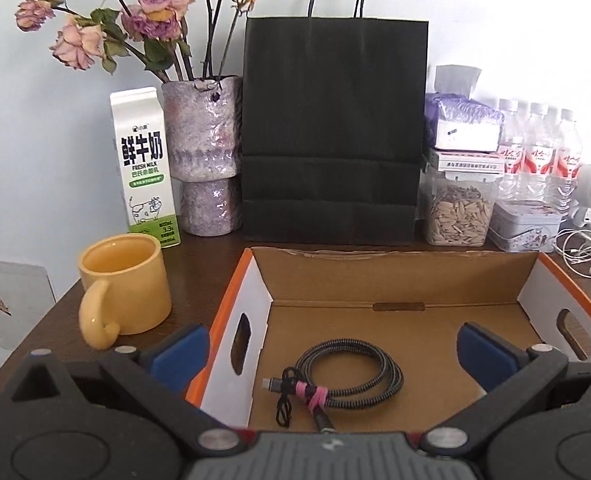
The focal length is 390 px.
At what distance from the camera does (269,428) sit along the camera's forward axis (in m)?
0.278

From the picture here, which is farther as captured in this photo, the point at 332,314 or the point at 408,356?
the point at 332,314

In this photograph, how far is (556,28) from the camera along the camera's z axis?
489mm

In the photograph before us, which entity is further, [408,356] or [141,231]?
[141,231]

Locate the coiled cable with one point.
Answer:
(348, 372)

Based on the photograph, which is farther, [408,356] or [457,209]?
[457,209]

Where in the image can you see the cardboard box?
(392, 294)

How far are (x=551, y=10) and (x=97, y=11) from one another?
0.728m

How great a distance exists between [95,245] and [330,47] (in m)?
0.386

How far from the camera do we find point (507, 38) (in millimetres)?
514

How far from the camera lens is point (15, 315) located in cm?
89.8

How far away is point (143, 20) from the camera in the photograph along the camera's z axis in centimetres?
38.3

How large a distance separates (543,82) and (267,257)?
55.5cm

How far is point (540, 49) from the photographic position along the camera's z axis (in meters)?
0.511

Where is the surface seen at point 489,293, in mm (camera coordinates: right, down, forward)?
(219, 62, 402)

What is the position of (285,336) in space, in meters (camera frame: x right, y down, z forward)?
(-0.011, 0.096, 0.379)

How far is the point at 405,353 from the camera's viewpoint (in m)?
0.351

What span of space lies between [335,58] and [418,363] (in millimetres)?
392

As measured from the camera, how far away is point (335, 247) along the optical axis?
0.569 meters
